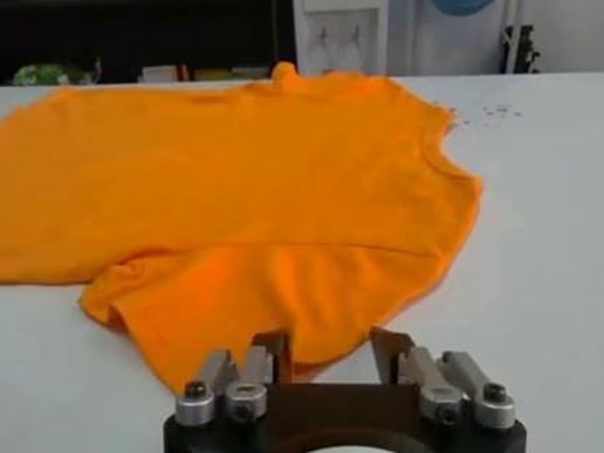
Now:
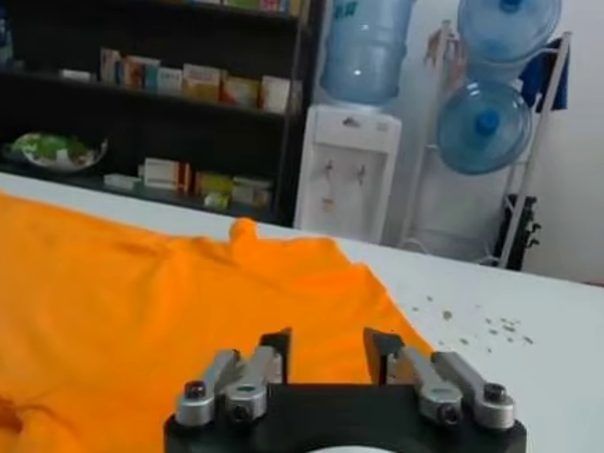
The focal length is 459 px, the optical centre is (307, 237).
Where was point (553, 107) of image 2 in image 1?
out of view
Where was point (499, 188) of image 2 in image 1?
[495, 24]
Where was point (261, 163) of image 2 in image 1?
[255, 51]
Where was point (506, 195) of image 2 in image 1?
[502, 29]
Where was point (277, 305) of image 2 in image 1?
[316, 126]
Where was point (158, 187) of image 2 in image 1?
hidden
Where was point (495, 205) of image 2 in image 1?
[492, 43]
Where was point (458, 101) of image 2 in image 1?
out of view
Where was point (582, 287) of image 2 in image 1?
[567, 76]
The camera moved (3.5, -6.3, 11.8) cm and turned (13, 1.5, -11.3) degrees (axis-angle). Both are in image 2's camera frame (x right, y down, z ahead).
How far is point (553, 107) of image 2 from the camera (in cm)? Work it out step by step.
Same point in image 1: out of view, so can't triangulate
Depth by eye ≈ 130.0 cm
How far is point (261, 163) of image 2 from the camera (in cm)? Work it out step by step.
Same point in image 1: (255, 51)
Lens distortion: small
Corrected for the turn = (255, 51) rotated by (-13, -1.5, 11.3) degrees = (272, 156)
Parallax in x = 272 − 261 = 11 px
Pixels from centre = 272 − 307 = -35 px
Depth = (focal length × move right − pixels from centre × move ahead) / parallax = (459 × 3.5 − (-35) × 11.8) / 11 = (1606.5 − (-413)) / 11 = 2019.5 / 11 = 183.6 cm
